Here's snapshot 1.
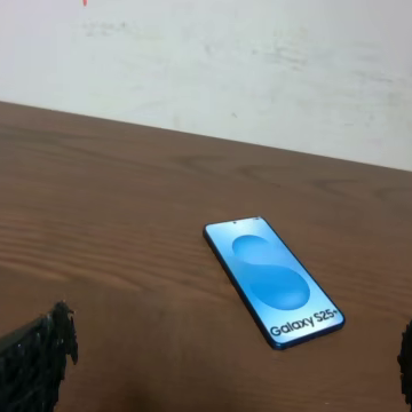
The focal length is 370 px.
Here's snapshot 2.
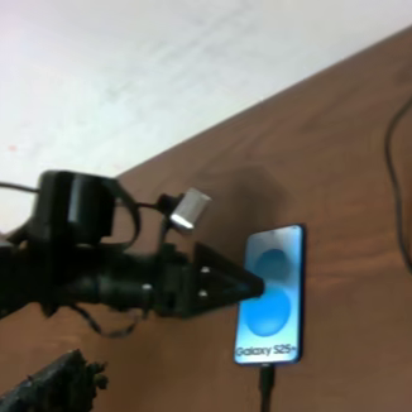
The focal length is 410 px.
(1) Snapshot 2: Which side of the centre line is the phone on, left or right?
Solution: right
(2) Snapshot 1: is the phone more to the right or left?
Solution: right
